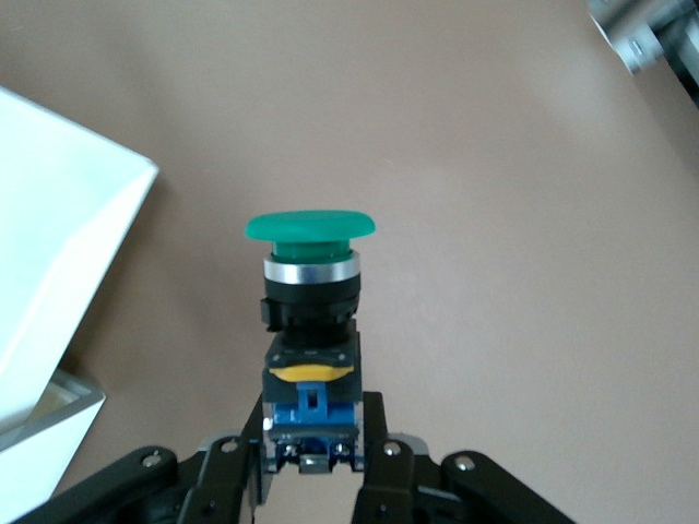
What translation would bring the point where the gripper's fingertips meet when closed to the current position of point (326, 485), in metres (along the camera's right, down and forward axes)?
(-0.013, 0.140, 0.215)

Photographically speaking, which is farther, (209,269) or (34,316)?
(209,269)

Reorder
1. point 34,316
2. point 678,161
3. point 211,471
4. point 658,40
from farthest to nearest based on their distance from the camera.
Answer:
point 678,161, point 658,40, point 34,316, point 211,471

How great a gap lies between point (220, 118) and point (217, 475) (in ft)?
1.137

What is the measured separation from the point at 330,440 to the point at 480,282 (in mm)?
291

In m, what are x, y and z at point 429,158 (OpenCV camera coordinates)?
(0.071, -0.096, 0.388)

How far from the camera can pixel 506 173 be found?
389 millimetres

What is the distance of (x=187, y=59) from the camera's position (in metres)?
0.385

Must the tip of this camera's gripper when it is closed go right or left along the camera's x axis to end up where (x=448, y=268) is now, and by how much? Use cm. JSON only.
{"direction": "right", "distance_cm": 9.8}

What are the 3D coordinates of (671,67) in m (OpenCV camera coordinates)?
(0.300, -0.185, 0.394)

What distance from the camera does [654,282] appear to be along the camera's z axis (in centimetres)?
38.9

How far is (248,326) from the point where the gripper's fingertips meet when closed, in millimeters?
232

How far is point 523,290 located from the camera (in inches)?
15.21

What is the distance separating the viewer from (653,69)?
0.396 meters

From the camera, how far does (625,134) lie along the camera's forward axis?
39.3 cm

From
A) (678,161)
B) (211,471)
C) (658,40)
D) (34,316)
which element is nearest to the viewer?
(211,471)

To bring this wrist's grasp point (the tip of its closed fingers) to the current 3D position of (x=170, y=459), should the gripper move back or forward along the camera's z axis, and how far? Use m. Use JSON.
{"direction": "back", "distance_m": 0.053}

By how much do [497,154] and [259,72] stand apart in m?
0.232

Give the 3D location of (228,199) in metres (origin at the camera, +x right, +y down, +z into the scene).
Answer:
(-0.112, -0.059, 0.383)

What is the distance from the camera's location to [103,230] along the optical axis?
30.8cm

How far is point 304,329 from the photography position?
0.124m

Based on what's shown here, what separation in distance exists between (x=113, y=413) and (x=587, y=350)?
435 mm

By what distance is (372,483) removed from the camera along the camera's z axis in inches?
3.91

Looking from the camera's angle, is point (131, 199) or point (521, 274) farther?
point (521, 274)

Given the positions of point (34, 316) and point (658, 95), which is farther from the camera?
point (658, 95)

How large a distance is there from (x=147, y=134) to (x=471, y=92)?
0.984 ft

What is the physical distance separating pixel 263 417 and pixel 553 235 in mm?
345
